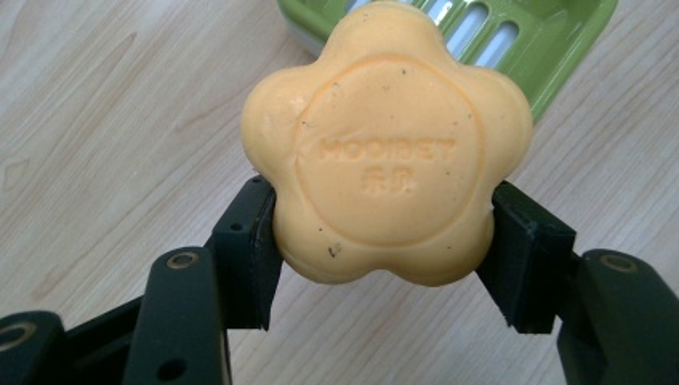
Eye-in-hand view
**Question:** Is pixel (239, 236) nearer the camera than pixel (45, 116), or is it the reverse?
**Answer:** Pixel (239, 236).

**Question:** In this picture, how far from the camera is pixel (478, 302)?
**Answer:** It's about 16.4 cm away.

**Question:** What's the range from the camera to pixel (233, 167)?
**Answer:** It's 17.9 cm away.

